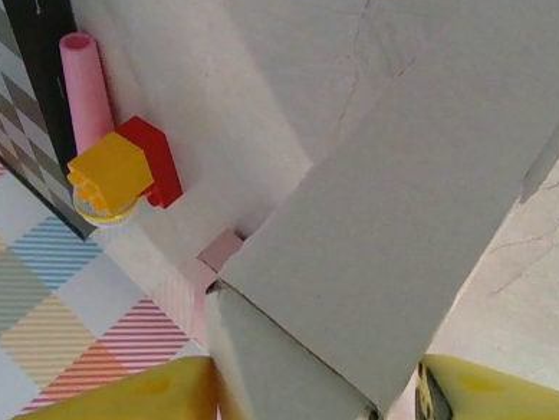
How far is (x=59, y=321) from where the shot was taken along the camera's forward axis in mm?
771

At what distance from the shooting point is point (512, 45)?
0.110 meters

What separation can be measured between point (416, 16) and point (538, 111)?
0.092m

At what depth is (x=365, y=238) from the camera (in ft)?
0.298

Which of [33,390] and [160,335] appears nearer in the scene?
[33,390]

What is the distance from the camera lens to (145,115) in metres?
0.385

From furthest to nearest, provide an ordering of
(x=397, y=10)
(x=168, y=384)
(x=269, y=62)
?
(x=269, y=62) > (x=397, y=10) > (x=168, y=384)

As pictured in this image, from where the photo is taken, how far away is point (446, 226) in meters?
0.093

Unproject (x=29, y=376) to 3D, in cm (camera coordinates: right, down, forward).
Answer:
(-31.5, 20.8, 74.0)

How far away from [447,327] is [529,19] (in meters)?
0.217

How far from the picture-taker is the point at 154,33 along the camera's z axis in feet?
1.004

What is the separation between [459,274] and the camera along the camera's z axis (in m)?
0.090

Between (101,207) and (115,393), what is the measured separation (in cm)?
31.3

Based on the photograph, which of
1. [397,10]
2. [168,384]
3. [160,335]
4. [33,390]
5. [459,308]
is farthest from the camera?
[160,335]

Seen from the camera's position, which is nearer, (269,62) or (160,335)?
(269,62)

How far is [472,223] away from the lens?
0.306ft

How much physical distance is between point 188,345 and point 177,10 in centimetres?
60.8

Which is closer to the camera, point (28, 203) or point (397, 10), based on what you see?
point (397, 10)

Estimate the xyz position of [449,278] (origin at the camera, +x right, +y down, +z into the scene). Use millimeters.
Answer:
(27, 11, 89)

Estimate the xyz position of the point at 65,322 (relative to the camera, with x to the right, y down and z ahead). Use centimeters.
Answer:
(-28.3, 14.8, 77.2)

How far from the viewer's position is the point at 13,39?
337mm

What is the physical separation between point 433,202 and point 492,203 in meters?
0.011

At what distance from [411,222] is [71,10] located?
0.330m
